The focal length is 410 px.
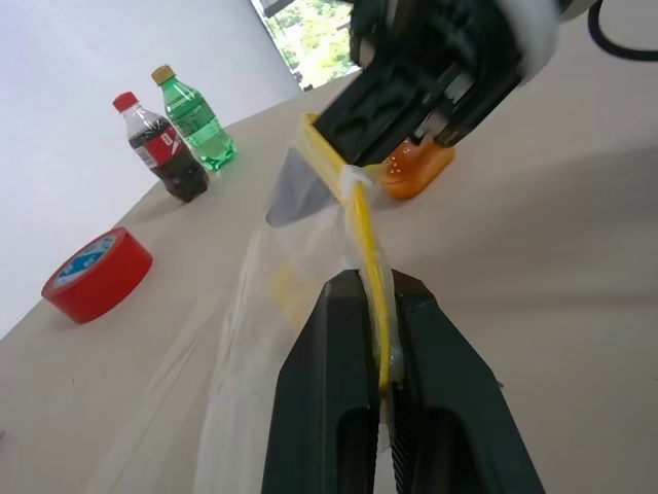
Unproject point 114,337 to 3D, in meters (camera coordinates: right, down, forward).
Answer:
(-0.204, 0.083, 0.380)

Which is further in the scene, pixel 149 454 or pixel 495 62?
pixel 149 454

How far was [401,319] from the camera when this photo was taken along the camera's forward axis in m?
0.072

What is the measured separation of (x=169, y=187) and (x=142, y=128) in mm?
89

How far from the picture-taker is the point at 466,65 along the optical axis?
12.7 cm

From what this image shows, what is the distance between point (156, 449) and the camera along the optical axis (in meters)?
0.235

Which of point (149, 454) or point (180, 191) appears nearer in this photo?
point (149, 454)

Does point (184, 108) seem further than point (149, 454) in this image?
Yes

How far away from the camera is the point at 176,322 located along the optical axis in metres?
0.339

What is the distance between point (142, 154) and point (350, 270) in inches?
20.80

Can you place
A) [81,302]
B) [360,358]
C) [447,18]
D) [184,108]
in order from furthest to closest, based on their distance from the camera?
[184,108] → [81,302] → [447,18] → [360,358]

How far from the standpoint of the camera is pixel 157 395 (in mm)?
275

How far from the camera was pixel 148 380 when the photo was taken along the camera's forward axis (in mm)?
294

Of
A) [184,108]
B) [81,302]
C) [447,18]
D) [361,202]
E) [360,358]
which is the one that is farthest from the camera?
[184,108]

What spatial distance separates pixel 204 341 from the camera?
11.67 inches

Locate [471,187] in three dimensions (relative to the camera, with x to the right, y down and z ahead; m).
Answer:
(0.095, -0.042, 0.269)

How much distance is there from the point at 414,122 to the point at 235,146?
0.591 metres

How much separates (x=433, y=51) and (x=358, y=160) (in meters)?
0.041

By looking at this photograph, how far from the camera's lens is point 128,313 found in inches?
16.00

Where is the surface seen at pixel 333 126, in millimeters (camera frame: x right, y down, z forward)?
(2, -42, 138)

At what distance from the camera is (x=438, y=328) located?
2.71 inches

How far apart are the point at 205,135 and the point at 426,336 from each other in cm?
59.3

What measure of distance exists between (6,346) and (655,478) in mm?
647
